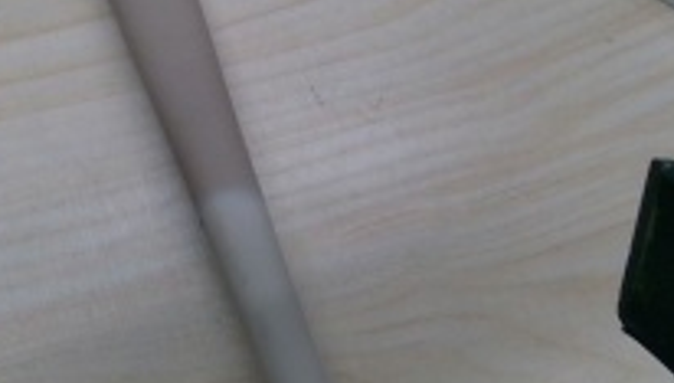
### what's the real distance the point seen at (224, 181) to pixel (636, 126)
Reply in plain English.
Best guess: 110 mm.

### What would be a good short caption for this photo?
Two-toned rod on pale wood

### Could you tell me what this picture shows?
A smooth rod-like object, brownish-grey at one end and paler grey at the other, lies across a light wood-grain surface, with a dark object partly visible at the right edge.

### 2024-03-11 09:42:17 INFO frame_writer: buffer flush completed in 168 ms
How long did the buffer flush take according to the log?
168 ms

### The point seen at (224, 181) — depth? Reply in plain English.
Close to 163 mm.

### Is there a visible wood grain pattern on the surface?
Yes, pale wavy wood grain is visible across it.

